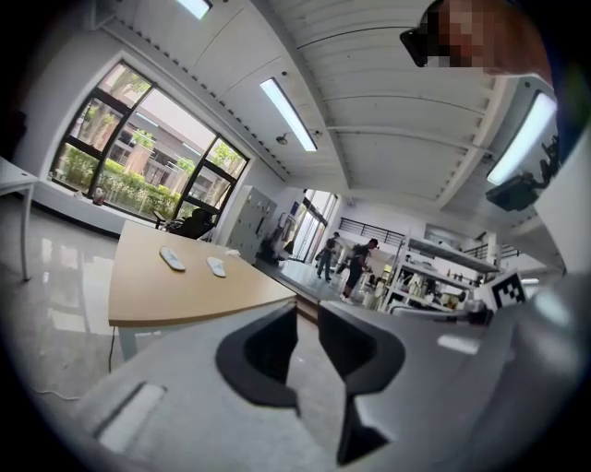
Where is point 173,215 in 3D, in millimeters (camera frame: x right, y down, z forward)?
(-2346, -319, 2006)

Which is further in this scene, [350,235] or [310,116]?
[350,235]

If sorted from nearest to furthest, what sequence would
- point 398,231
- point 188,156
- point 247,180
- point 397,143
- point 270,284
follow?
point 270,284 < point 397,143 < point 188,156 < point 247,180 < point 398,231

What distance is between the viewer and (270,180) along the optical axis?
3381mm

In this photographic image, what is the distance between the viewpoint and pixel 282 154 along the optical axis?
9.329ft

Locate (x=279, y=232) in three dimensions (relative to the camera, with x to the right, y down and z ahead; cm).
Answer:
(-58.5, 0.6, 379.1)

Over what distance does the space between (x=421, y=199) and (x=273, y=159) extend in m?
3.334

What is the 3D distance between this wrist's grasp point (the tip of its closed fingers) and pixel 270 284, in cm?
90.2

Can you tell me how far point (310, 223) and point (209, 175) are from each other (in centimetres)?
354.5

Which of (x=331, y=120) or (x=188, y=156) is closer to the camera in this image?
(x=331, y=120)

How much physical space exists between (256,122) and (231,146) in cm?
83.4

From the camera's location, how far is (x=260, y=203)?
2.867 meters

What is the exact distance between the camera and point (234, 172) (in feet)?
9.228

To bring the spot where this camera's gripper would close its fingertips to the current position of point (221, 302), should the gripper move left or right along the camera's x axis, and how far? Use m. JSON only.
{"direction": "left", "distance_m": 0.323}

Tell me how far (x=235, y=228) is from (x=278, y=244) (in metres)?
1.519

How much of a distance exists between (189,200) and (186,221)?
142.9 cm

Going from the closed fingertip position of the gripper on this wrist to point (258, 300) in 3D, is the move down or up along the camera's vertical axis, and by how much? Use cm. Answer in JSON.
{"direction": "down", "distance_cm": 28.8}

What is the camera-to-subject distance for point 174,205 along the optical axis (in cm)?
200.9

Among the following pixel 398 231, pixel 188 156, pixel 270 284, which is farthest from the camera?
pixel 398 231

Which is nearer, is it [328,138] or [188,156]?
[328,138]

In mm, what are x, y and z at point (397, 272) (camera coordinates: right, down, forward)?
(1340, 554, 1641)

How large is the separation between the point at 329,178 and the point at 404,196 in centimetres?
167.2

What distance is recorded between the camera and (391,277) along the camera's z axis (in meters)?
2.087

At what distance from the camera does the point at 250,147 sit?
8.492 feet

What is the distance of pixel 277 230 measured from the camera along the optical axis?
377.3cm

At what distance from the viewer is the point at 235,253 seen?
1.175 meters

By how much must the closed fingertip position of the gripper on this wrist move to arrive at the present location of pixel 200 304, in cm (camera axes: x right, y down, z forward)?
(-36.0, 20.3, 28.4)
